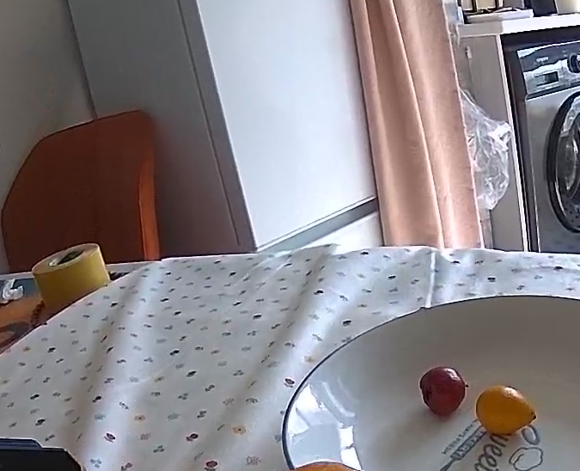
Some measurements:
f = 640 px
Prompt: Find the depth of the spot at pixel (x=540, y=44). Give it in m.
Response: 1.680 m.

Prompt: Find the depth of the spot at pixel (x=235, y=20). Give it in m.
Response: 1.119 m.

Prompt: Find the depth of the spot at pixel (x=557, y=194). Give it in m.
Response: 1.779 m.

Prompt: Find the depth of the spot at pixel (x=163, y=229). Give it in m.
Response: 1.384 m.

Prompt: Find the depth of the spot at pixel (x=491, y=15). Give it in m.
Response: 1.596 m.

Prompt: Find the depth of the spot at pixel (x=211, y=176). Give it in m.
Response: 1.203 m.

